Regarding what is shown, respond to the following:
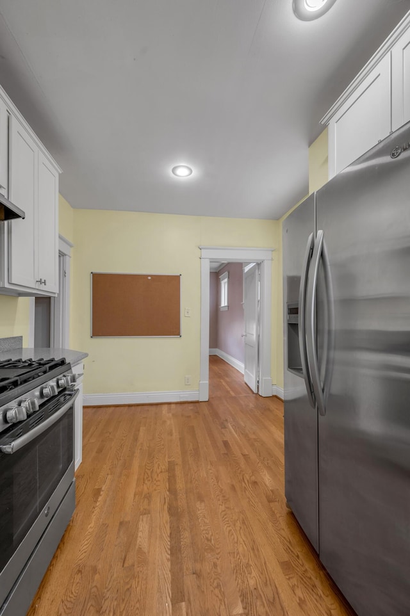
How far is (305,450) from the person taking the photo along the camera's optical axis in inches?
52.7

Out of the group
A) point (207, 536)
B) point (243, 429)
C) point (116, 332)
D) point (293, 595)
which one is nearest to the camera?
point (293, 595)

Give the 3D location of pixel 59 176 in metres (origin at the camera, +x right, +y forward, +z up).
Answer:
(-1.45, 2.61, 1.32)

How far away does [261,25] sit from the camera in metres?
1.24

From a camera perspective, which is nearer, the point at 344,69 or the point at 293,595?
the point at 293,595

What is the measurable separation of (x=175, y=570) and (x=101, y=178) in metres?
3.07

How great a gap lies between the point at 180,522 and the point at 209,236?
10.4ft

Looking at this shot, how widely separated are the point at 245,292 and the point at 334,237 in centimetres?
366

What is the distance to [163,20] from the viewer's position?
122 centimetres

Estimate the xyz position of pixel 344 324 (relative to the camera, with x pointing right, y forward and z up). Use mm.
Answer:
(546, 1021, -64)

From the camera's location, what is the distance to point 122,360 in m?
3.52

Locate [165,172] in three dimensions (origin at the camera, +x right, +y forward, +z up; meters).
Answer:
(-0.38, 2.54, 1.32)

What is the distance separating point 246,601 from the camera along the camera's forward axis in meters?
1.11

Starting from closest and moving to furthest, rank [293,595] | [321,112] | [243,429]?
[293,595] < [321,112] < [243,429]

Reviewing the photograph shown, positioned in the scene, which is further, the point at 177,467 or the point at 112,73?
the point at 177,467

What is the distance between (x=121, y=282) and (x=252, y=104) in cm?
251

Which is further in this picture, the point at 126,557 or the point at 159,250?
the point at 159,250

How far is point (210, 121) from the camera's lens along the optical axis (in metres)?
1.88

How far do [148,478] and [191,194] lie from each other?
281 centimetres

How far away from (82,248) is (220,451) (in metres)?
2.94

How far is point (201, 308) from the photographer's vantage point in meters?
3.70

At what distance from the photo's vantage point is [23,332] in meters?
2.21

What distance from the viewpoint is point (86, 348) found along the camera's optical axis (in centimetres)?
346
